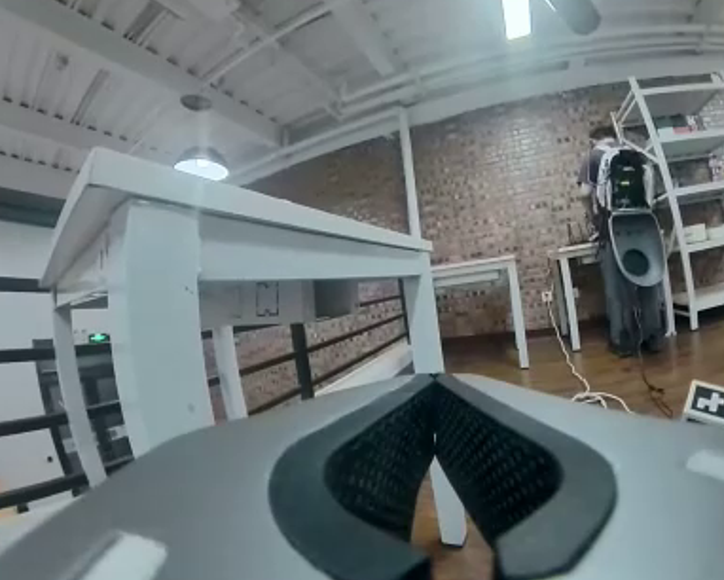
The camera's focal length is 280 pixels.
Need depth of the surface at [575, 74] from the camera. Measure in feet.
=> 5.2 ft
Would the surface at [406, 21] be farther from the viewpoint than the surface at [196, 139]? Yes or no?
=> no
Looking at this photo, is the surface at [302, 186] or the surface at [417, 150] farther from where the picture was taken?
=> the surface at [302, 186]
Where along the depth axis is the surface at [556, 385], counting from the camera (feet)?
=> 3.8 ft
